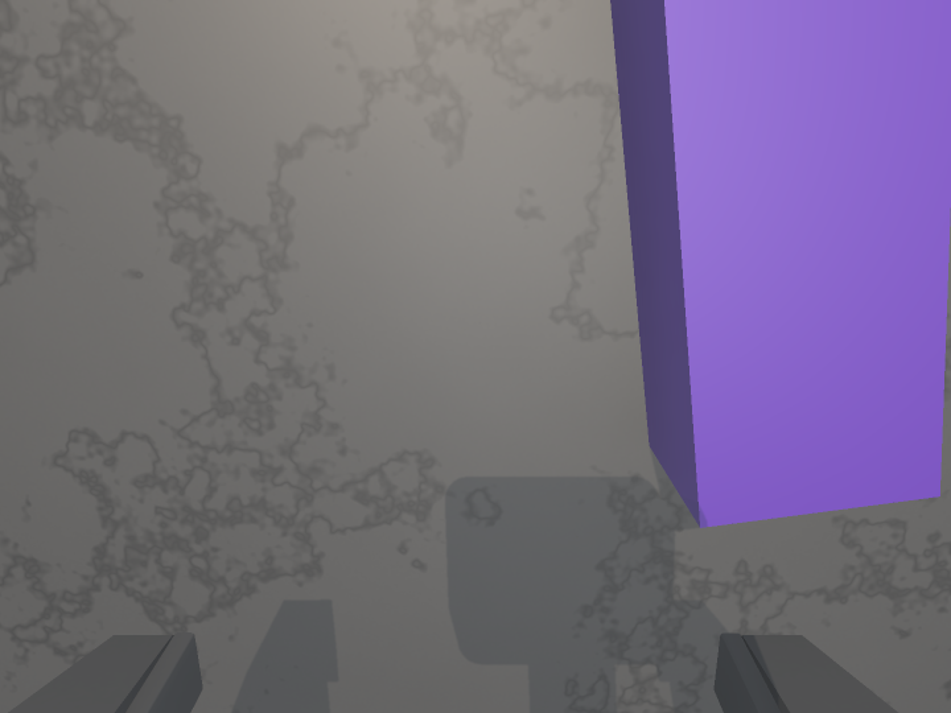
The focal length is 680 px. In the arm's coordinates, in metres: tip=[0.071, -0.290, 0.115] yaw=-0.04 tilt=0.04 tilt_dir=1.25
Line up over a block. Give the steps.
Block: at (789, 246)
Spot straight below the gripper: (464, 455)
Error right in the picture ≈ 0.048 m
Error up in the picture ≈ 0.048 m
Picture right, in the arm's axes = (cos(yaw), sin(yaw)) = (cos(-0.04), sin(-0.04)) = (0.999, -0.040)
Picture up, in the arm's axes = (-sin(yaw), cos(yaw)) = (0.040, 0.999)
Move = error right · picture right + error up · picture up = 0.048 · (0.999, -0.040) + 0.048 · (0.040, 0.999) = (0.050, 0.046) m
Goal = tip + move = (0.071, -0.290) + (0.050, 0.046) = (0.121, -0.244) m
Length of the move = √(0.050² + 0.046²) = 0.068 m
Already lined up (within 0.02 m)? 0.068 ≥ 0.02, so no
